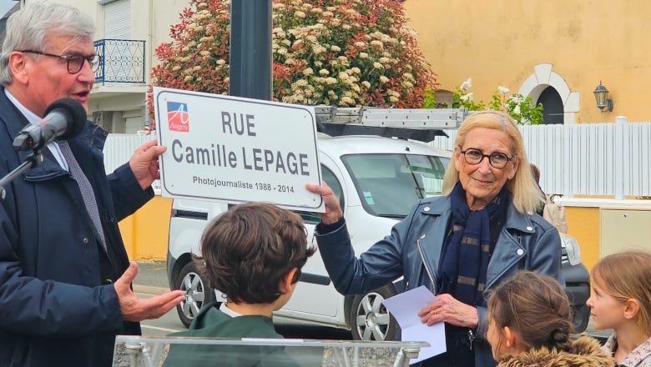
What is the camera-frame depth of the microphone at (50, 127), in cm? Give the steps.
Opposite edges: (16, 150), (75, 99)
True size parallel to the image plane ≈ 22.4 cm
Size in the image = √((75 − 16)² + (150 − 99)²) = 78 px
Focal length ≈ 1010 px
Depth = focal length × true size / size in the image = 1010 × 22.4 / 78 = 290.1 cm
